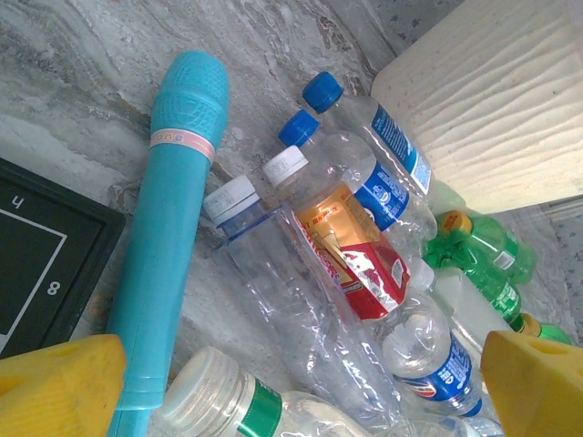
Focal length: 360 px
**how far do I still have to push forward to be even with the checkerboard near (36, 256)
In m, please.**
0.047 m

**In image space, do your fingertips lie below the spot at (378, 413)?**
no

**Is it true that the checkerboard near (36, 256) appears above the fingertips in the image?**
yes

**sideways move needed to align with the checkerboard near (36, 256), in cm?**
left 10.1 cm

